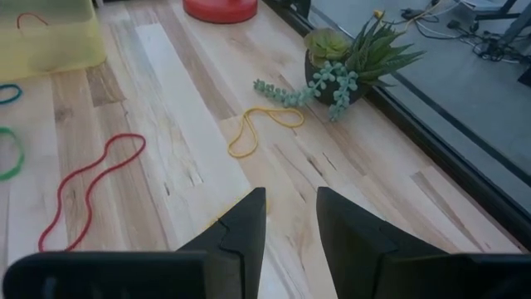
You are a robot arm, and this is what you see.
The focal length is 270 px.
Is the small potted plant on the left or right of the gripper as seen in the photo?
right
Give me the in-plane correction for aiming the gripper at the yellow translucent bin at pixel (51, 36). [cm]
28.3 centimeters to the left and 7.2 centimeters up
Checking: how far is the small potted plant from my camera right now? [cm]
32.6 centimeters
